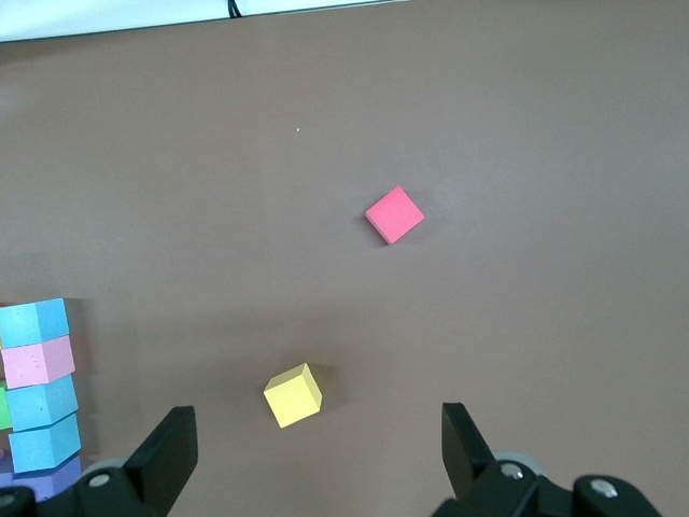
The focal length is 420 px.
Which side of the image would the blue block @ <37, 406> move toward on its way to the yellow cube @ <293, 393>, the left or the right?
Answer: right
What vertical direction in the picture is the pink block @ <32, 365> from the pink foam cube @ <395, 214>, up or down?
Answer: down
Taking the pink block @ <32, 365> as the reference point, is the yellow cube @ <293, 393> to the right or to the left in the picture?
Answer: right
